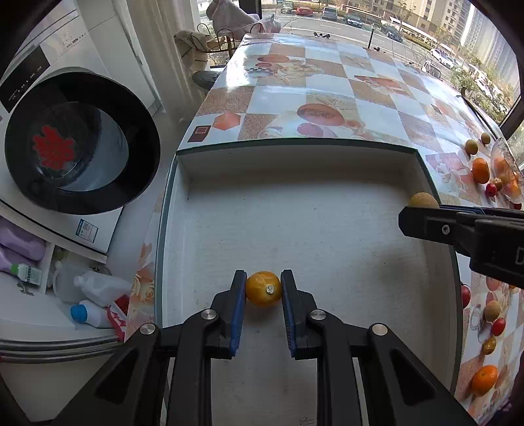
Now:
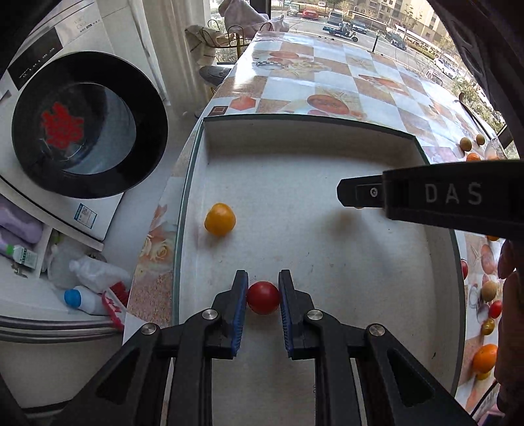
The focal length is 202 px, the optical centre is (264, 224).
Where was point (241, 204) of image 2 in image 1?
[224, 245]
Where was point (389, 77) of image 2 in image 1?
[388, 75]
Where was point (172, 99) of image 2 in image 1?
[167, 106]
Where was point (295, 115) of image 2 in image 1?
[279, 139]
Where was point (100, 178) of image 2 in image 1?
[98, 193]
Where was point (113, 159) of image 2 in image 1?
[109, 175]
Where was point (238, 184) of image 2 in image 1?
[220, 222]
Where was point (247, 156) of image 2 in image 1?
[230, 187]
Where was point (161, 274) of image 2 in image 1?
[151, 314]
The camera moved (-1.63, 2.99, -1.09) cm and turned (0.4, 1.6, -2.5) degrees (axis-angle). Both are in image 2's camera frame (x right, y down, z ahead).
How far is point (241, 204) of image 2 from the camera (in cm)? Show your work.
In image 1: (224, 245)
Lens distortion: small
Corrected for the turn = (224, 245) rotated by (-0.4, -1.6, 2.5) degrees = (217, 245)
Parallax in y = 245 − 204 = 41 px
Pixels from centre = 245 − 224 = 21 px
Depth = (focal length × move down − pixels from centre × move ahead) / parallax = (202 × 2.99 − 21 × (-1.09)) / 41 = (603.98 − (-22.89)) / 41 = 626.87 / 41 = 15.3 cm
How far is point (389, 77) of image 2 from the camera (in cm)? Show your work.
In image 1: (388, 75)
Lens distortion: too large to triangulate
Depth ≈ 26.3 cm
